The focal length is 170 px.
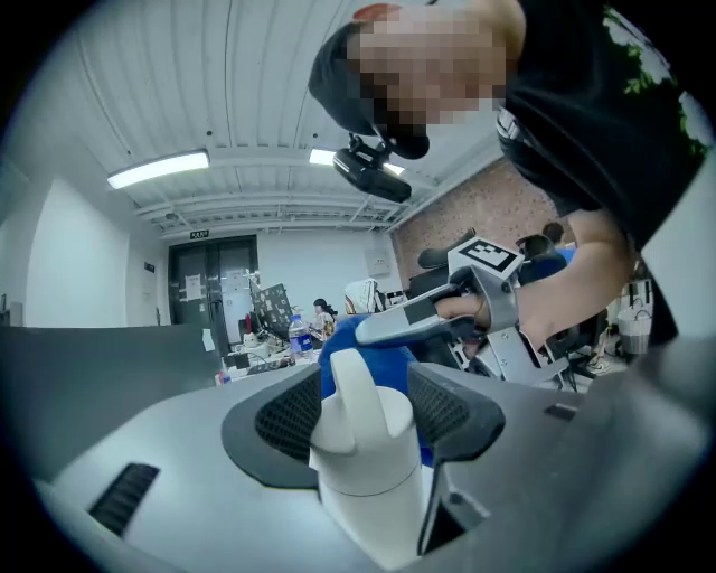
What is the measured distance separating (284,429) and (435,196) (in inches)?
126.75

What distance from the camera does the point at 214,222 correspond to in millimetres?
2324

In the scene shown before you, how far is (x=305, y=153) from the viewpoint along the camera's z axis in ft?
5.30

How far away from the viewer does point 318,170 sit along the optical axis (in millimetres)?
2026

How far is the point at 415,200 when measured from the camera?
10.272ft

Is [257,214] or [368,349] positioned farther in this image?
[257,214]

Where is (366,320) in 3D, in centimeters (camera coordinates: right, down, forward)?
(0.4, 3.2, 13.8)

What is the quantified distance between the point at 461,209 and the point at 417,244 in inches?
44.14

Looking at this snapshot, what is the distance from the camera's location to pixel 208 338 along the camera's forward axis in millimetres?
449

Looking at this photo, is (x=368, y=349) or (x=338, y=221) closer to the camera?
(x=368, y=349)

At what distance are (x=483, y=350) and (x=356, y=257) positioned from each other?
3611 mm

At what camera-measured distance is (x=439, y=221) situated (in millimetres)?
2762

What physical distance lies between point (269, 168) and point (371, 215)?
2.26 metres

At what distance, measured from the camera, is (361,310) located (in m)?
1.79

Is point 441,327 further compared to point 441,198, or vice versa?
point 441,198

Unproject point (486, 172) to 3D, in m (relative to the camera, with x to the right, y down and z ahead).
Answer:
(1.817, -1.590, 1.868)

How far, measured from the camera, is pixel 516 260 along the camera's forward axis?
12.8cm

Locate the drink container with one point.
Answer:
(364, 459)
